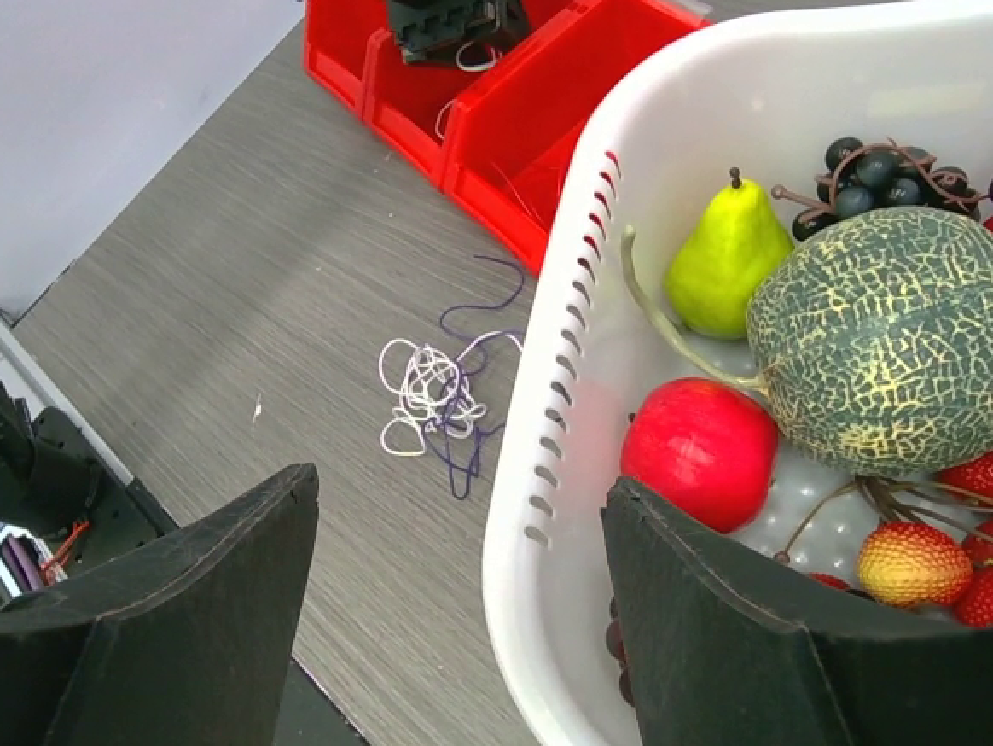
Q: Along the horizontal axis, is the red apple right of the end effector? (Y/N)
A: Y
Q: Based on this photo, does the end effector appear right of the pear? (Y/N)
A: N
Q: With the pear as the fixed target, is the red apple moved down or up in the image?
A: up
